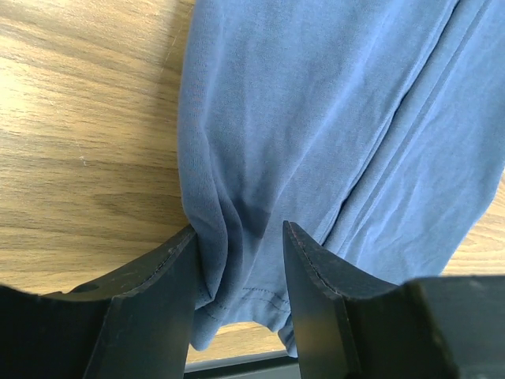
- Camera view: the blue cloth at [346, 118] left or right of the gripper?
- Right
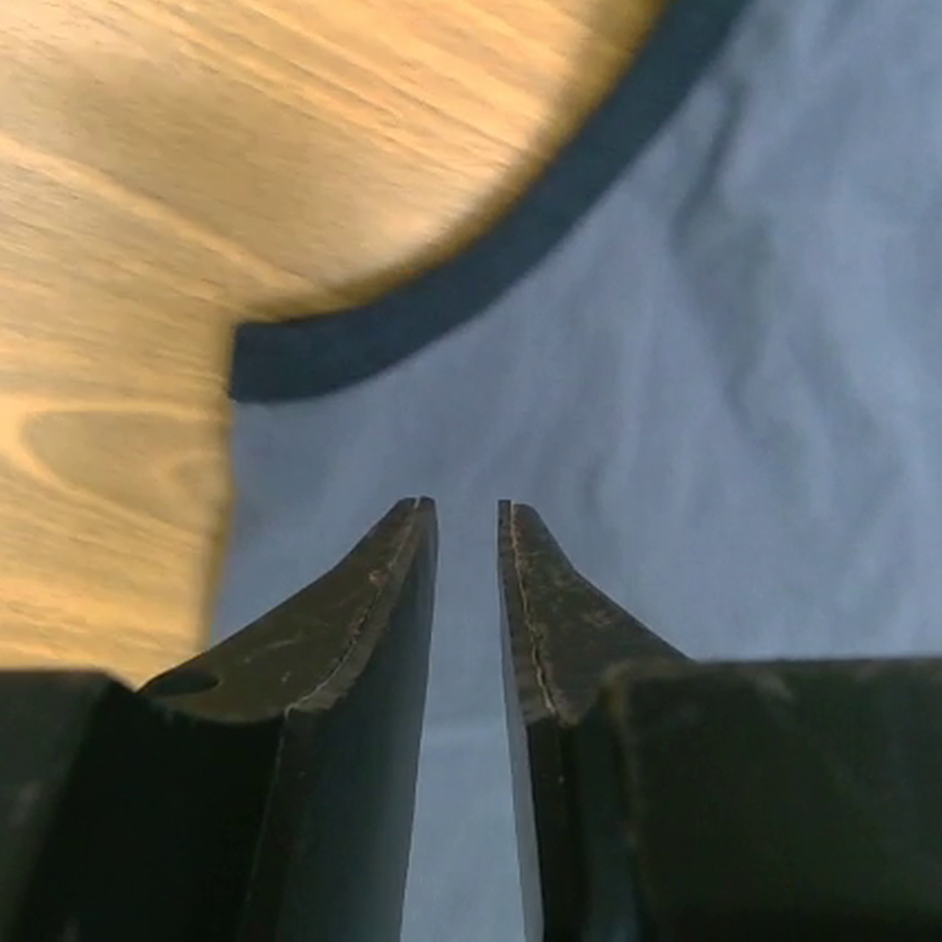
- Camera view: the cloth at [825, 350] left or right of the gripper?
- Right
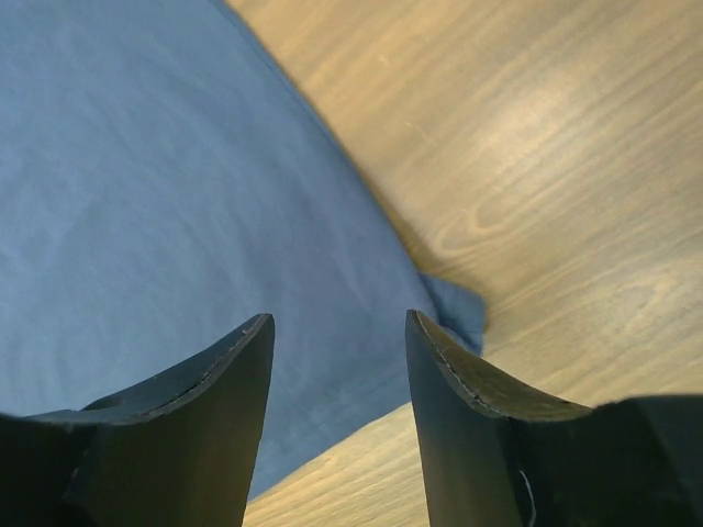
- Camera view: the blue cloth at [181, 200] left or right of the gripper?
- Left
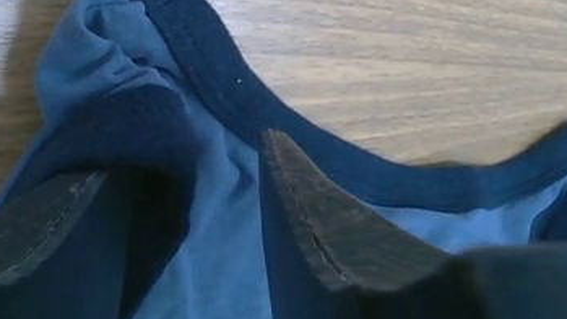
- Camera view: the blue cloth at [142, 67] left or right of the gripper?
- Left
